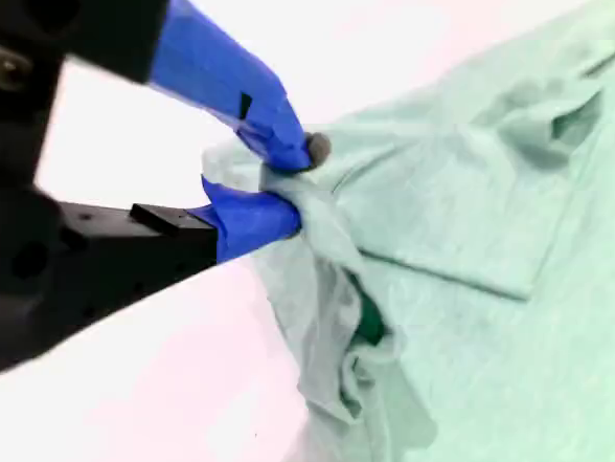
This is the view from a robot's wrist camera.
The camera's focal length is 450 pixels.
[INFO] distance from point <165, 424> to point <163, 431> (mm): 3
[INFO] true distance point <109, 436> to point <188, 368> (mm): 62
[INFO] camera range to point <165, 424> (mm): 242
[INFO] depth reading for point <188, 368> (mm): 249
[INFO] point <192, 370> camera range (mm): 246
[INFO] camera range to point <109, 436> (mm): 262
